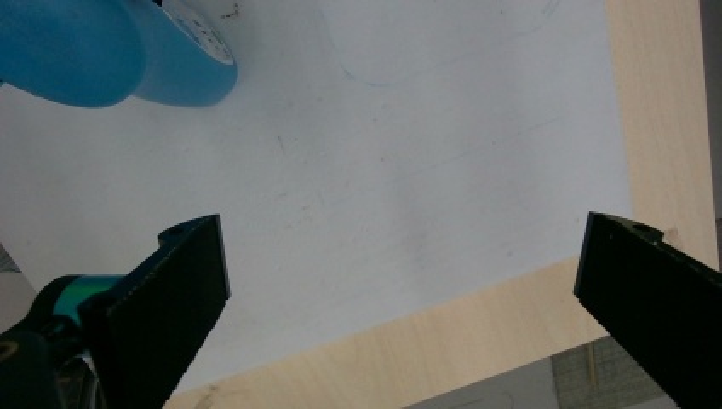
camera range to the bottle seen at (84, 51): 11.9 cm
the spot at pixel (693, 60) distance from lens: 31.7 cm
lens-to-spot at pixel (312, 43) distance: 27.0 cm
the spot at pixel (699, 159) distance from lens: 33.9 cm
